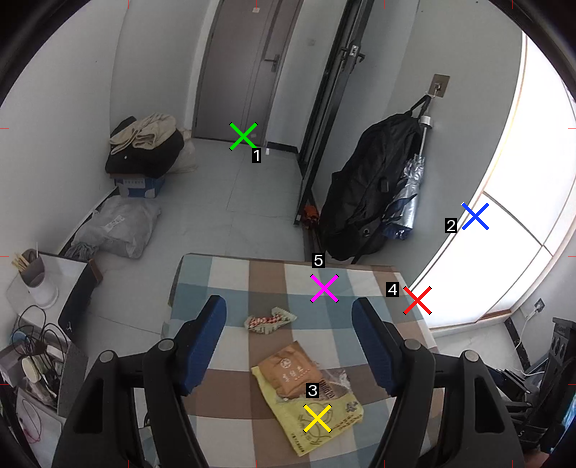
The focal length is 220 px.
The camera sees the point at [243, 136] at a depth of 227.3 cm.
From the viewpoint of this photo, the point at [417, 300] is 56.3 cm away.
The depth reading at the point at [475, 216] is 36.4 cm.
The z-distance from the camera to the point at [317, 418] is 20.4 cm.
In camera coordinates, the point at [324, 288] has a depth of 37.8 cm.
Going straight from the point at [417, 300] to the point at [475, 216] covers 30.7 cm.
